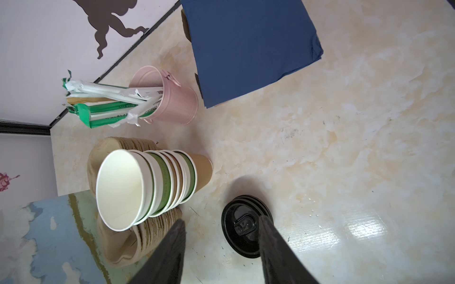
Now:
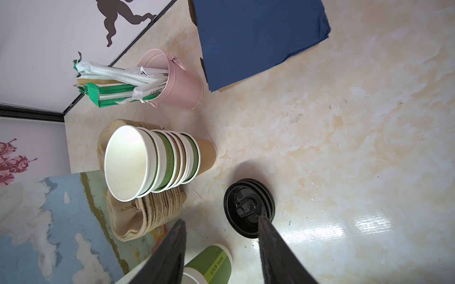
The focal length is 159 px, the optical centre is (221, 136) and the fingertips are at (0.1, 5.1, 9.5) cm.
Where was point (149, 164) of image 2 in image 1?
[145, 190]
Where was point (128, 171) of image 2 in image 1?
[122, 196]
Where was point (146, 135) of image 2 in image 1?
[141, 159]
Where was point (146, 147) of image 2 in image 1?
[141, 171]
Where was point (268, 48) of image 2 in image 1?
[263, 67]
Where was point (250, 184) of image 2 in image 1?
[248, 201]
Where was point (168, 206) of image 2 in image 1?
[164, 227]
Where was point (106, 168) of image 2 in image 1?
[98, 193]
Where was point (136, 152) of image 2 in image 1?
[130, 174]
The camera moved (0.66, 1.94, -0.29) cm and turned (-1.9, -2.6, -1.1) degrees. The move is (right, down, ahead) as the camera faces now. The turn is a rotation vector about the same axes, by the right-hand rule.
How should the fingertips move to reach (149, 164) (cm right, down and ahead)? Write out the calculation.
In image 1: (145, 190)
Lens distortion: small, but non-square pixels can throw off triangulation
Depth ≈ 18.9 cm
Right of the camera ≈ -8.5 cm
Down from the camera ≈ 3.1 cm
Offset = (right, down, depth) - fingertips = (-8.5, 3.1, 18.9) - (0.1, 5.1, 9.5) = (-8.6, -2.0, 9.4) cm
Between the fingers? no
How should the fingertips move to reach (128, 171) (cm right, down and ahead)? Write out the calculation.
In image 1: (122, 196)
Lens distortion: small, but non-square pixels can throw off triangulation
Depth ≈ 22.9 cm
Right of the camera ≈ -13.4 cm
Down from the camera ≈ 4.7 cm
Offset = (right, down, depth) - fingertips = (-13.4, 4.7, 22.9) - (0.1, 5.1, 9.5) = (-13.5, -0.4, 13.4) cm
Between the fingers? no
